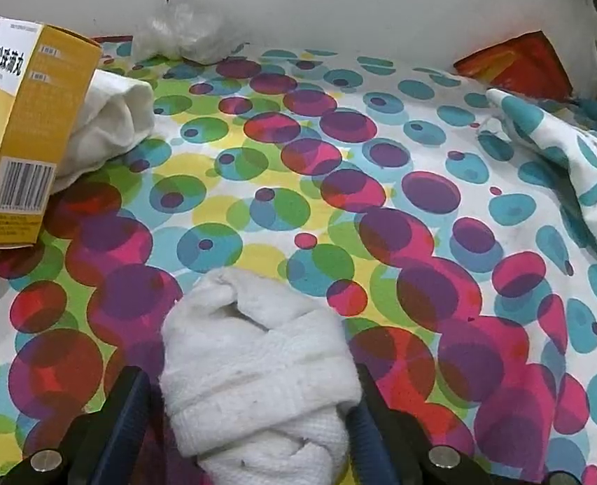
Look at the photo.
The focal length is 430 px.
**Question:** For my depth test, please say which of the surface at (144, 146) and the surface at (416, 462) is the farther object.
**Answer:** The surface at (144, 146)

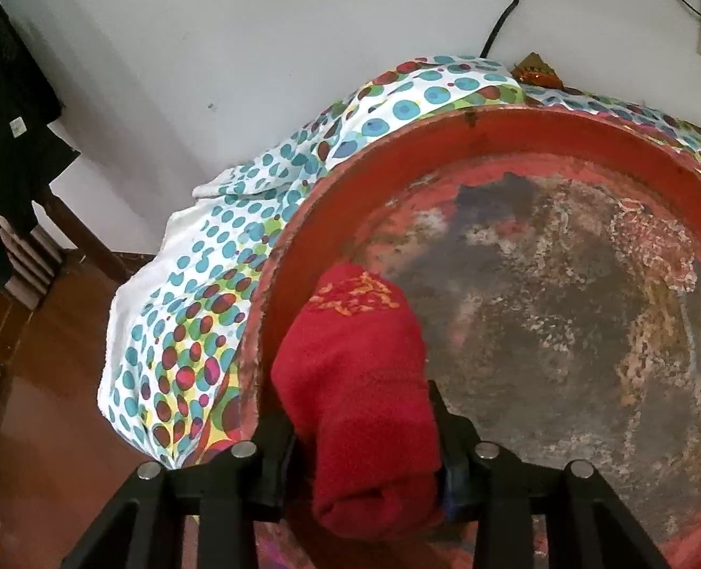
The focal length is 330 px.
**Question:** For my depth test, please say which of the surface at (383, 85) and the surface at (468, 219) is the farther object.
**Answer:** The surface at (383, 85)

